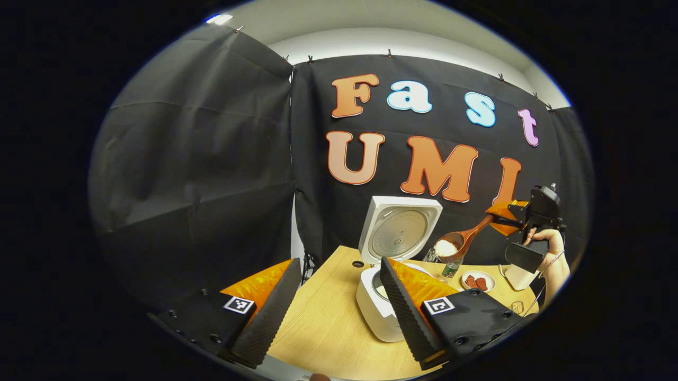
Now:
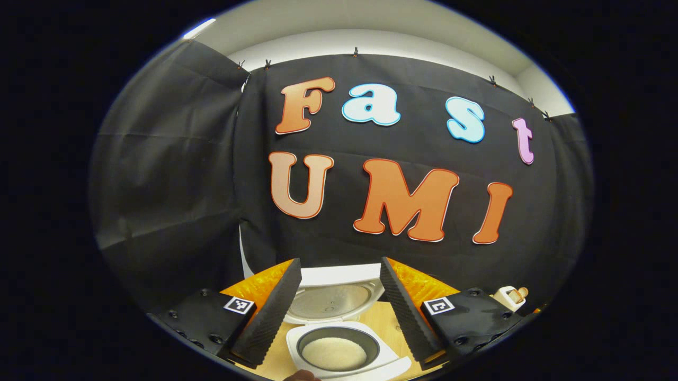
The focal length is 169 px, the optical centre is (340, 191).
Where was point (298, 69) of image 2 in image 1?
[342, 65]
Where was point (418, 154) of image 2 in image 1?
[446, 134]
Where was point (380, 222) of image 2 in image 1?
[421, 184]
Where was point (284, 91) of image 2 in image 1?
[334, 83]
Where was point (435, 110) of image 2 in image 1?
[456, 102]
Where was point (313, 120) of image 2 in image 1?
[364, 107]
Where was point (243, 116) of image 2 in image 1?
[296, 102]
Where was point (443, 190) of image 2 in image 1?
[466, 161]
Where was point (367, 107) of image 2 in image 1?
[406, 98]
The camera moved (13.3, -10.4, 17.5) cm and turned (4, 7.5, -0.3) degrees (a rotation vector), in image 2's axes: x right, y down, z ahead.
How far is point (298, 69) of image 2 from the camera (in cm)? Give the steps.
Match in image 1: (342, 65)
Lens distortion: too large to triangulate
Depth ~ 65.3 cm
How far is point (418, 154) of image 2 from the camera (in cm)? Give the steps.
Match in image 1: (446, 134)
Lens distortion: too large to triangulate
Depth ~ 53.8 cm
